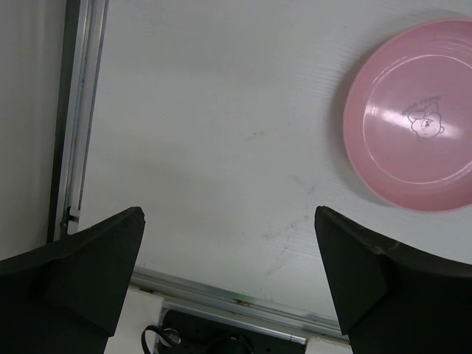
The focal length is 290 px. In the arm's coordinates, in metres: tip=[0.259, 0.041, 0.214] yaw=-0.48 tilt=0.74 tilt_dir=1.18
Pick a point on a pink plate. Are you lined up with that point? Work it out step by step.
Pink plate: at (408, 110)
Going straight down, the gripper lands at: (247, 168)
Gap right in the image ≈ 0.179 m
Gap up in the image ≈ 0.066 m
Image right, in the arm's axes = (cos(yaw), sin(yaw)) = (cos(-0.48), sin(-0.48)) = (0.887, -0.462)
Image up, in the arm's axes = (-sin(yaw), cos(yaw)) = (0.462, 0.887)
Move = gap right × image right + gap up × image up = 0.179 × (0.887, -0.462) + 0.066 × (0.462, 0.887) = (0.189, -0.024) m
Target = tip + move = (0.259, 0.041) + (0.189, -0.024) = (0.448, 0.017) m
Length of the move = √(0.189² + (-0.024)²) = 0.191 m
Lined up (within 0.02 m)? 0.191 ≥ 0.02, so no
